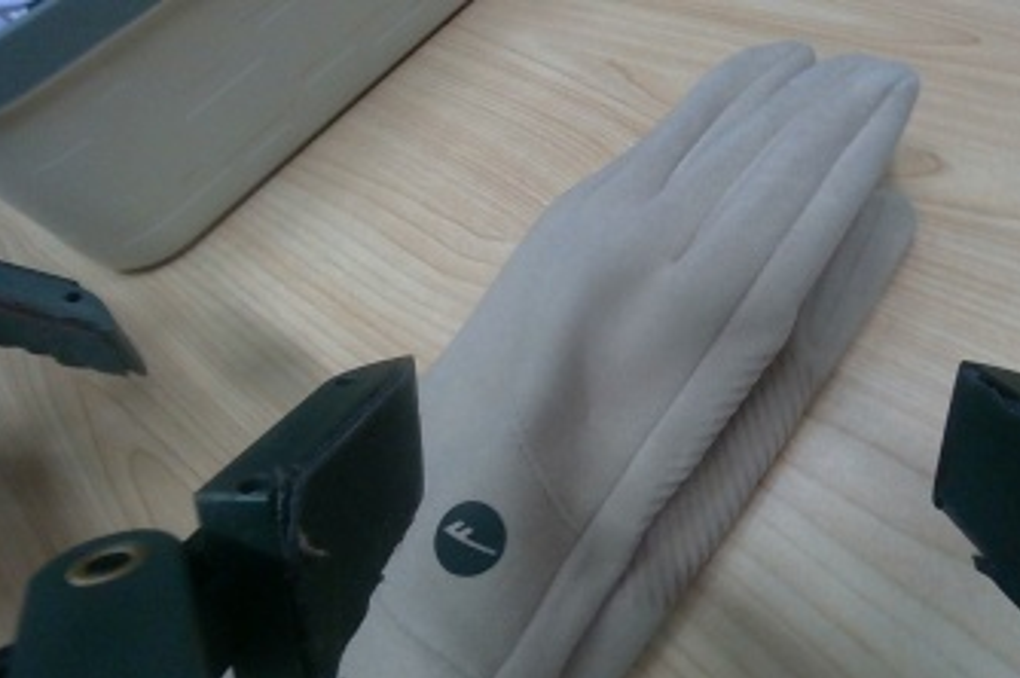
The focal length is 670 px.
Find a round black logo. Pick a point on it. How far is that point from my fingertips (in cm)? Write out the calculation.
Where the fingertips would meet: pixel (664, 417), depth ≈ 11.2 cm
Round black logo: pixel (471, 526), depth ≈ 13.3 cm
Forward = object depth − fingertip depth = 13.3 − 11.2 = 2.1 cm
Right of the fingertips ≈ -3.7 cm
Down from the fingertips ≈ 2.4 cm
Total distance = √(forward² + right² + down²) = √(2.1² + (-3.7)² + 2.4²) = 4.9 cm
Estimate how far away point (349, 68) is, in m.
0.286
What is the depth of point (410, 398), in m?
0.096
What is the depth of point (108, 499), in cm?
20.5
